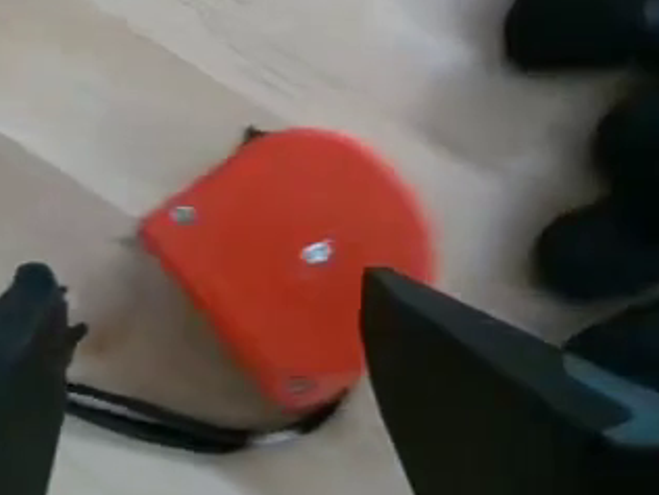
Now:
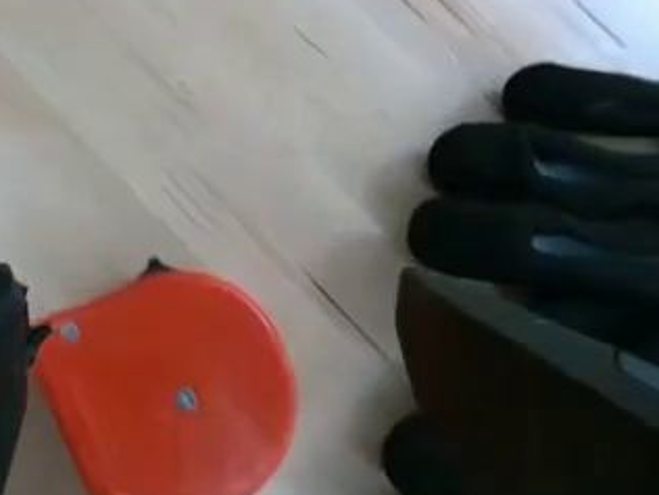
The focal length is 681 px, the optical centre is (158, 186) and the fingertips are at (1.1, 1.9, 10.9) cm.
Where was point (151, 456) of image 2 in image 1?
[295, 315]
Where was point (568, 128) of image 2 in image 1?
out of view
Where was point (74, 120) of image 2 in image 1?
[133, 21]
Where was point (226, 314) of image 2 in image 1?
[336, 161]
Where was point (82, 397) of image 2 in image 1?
[211, 272]
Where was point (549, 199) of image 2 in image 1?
out of view
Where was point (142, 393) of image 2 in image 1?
[271, 256]
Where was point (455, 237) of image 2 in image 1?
[558, 28]
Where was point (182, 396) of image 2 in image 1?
[312, 250]
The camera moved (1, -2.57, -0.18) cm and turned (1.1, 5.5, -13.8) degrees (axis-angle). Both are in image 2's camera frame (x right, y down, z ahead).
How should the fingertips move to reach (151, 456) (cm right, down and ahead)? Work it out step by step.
In image 1: (295, 315)
Lens distortion: small
Corrected for the turn = (295, 315) rotated by (-1.1, -5.5, 13.8) degrees = (193, 348)
Disparity in y = 348 - 456 = -108 px
Pixels from centre = 348 - 186 = 162 px
Depth = (focal length × move down - pixels from centre × move ahead) / disparity = (681 × (-2.57) - 162 × (-0.18)) / (-108) = (-1750.17 - (-29.16)) / (-108) = -1721.01 / (-108) = 15.9 cm
Right of the camera = (x - centre x) × depth / focal length = (151 - 158) × 15.9 / 681 = -0.2 cm
Down from the camera = (y - centre y) × depth / focal length = (456 - 186) × 15.9 / 681 = 6.3 cm
Offset = (right, down, depth) - fingertips = (-0.2, 6.3, 15.9) - (1.1, 1.9, 10.9) = (-1.3, 4.4, 5.0) cm
Between the fingers? no
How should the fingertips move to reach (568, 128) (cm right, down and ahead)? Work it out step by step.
In image 1: out of view, so can't triangulate
Estimated depth ≈ 19.0 cm
Right of the camera ≈ 11.6 cm
Down from the camera ≈ -1.6 cm
Offset = (right, down, depth) - fingertips = (11.6, -1.6, 19.0) - (1.1, 1.9, 10.9) = (10.5, -3.5, 8.1) cm
Between the fingers? no
